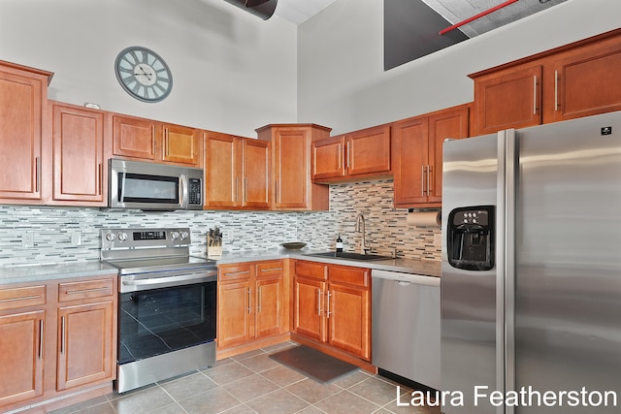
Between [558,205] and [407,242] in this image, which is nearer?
[558,205]

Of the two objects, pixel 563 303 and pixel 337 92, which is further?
pixel 337 92

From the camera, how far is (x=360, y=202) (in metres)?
3.86

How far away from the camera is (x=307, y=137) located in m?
4.01

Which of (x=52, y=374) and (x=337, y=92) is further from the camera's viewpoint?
(x=337, y=92)

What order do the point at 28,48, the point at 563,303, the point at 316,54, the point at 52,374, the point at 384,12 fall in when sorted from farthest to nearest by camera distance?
the point at 316,54 > the point at 384,12 > the point at 28,48 > the point at 52,374 > the point at 563,303

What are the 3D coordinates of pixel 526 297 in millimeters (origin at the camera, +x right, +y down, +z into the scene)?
(1107, 463, 1887)

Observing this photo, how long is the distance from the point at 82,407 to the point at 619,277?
3.20m

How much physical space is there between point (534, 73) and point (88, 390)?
3.61 m

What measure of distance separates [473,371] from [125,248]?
9.38 ft

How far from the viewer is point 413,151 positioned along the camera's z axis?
3045 millimetres

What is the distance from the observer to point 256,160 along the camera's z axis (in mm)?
3928

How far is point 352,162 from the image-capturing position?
3586mm

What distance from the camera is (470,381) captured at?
212cm

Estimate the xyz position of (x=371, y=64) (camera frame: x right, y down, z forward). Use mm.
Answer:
(653, -1535, 3961)

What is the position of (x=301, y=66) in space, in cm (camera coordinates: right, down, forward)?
(-12, -184, 482)

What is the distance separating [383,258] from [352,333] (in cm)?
75

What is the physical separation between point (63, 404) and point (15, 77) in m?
2.25

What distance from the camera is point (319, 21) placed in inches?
181

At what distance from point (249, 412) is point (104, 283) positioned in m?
1.37

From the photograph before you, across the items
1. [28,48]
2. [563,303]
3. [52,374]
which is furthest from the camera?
[28,48]

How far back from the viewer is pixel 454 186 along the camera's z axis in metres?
2.22

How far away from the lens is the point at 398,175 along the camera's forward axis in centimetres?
316
